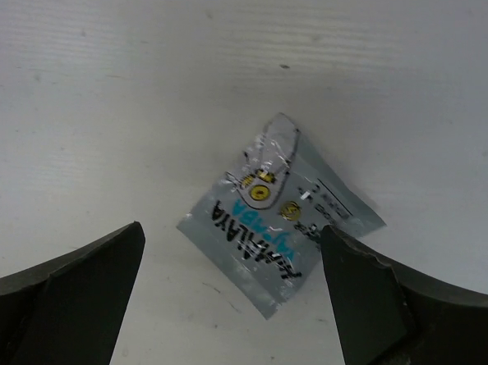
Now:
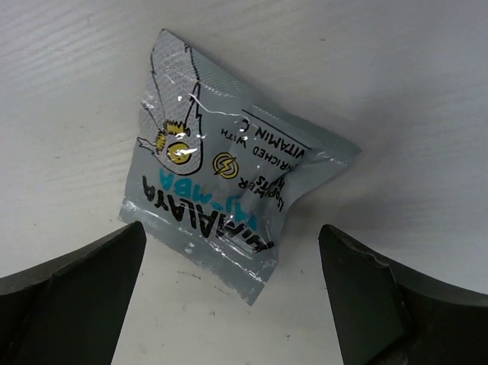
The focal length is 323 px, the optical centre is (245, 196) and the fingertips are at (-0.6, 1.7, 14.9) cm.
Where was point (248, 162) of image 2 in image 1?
[309, 213]
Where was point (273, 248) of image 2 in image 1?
[299, 277]
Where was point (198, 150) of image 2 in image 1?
[275, 195]
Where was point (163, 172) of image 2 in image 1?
[239, 202]
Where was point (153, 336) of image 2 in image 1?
[143, 340]
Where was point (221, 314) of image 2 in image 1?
[222, 328]
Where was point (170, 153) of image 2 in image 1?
[252, 191]
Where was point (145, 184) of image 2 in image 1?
[216, 207]
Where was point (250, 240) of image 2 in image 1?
[282, 268]
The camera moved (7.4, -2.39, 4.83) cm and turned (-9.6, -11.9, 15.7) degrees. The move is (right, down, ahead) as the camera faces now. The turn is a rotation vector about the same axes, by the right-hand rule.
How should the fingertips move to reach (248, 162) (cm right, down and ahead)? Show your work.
Match in image 1: (309, 213)
Lens distortion: small
Without the rotation = (309, 213) rotated by (9.6, 11.9, -15.7) degrees = (378, 129)
Shift in x = 378 - 248 = 130 px
Pixels from centre = 378 - 245 = 133 px
Depth = (focal length * move right - pixels from centre * move ahead) / shift = (323 * 7.4 - 133 * 4.83) / 130 = (2390.2 - 642.39) / 130 = 1747.81 / 130 = 13.4 cm
Right of the camera = (x - centre x) * depth / focal length = (248 - 245) * 13.4 / 323 = 0.1 cm
Down from the camera = (y - centre y) * depth / focal length = (162 - 196) * 13.4 / 323 = -1.4 cm
From the fingertips = (right, down, depth) - fingertips = (0.1, -1.4, 13.4) - (-0.6, 1.7, 14.9) = (0.7, -3.1, -1.5) cm
Is that point where the fingertips would close? no
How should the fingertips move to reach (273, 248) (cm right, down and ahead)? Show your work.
Match in image 1: (299, 277)
Lens distortion: small
Without the rotation = (299, 277) rotated by (9.6, 11.9, -15.7) degrees = (382, 198)
Shift in x = 382 - 273 = 109 px
Pixels from centre = 382 - 245 = 137 px
Depth = (focal length * move right - pixels from centre * move ahead) / shift = (323 * 7.4 - 137 * 4.83) / 109 = (2390.2 - 661.71) / 109 = 1728.49 / 109 = 15.9 cm
Right of the camera = (x - centre x) * depth / focal length = (273 - 245) * 15.9 / 323 = 1.4 cm
Down from the camera = (y - centre y) * depth / focal length = (248 - 196) * 15.9 / 323 = 2.6 cm
From the fingertips = (right, down, depth) - fingertips = (1.4, 2.6, 15.9) - (-0.6, 1.7, 14.9) = (2.0, 0.9, 1.0) cm
Is that point where the fingertips would close? maybe
